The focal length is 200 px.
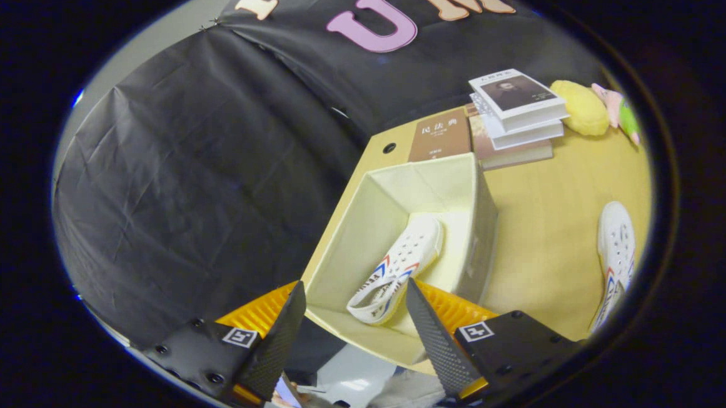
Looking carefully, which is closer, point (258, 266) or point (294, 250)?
point (258, 266)

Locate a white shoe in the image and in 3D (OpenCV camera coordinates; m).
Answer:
[397, 267], at (0.054, 0.114, 0.305)

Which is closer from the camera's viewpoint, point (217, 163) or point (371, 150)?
point (217, 163)

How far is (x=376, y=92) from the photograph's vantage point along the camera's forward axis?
2.727 ft

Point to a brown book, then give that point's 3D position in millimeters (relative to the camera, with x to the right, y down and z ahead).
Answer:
(441, 137), at (215, -209, 508)

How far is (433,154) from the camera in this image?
0.48 m

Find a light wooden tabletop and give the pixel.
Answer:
(540, 222)

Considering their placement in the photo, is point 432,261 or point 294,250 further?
point 294,250

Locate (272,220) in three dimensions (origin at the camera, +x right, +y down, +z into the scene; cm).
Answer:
(-36.1, 7.7, 76.7)

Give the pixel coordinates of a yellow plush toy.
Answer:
(579,107)

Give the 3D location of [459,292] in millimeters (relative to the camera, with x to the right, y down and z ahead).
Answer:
(86, 89, 151)

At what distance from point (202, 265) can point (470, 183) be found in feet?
2.75

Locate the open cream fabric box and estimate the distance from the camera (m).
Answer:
[352,235], 0.337 m

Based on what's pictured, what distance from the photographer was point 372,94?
847 mm

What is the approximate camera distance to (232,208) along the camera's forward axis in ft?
2.17

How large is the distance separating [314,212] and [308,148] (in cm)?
35.1

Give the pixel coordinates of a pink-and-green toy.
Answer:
(620, 112)

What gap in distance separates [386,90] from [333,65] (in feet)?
0.97

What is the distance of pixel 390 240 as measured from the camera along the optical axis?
15.62 inches

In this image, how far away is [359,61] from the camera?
70.4 centimetres

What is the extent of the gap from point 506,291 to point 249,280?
819mm

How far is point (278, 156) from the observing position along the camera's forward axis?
79.8 centimetres

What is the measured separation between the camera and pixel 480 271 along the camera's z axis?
0.711 feet
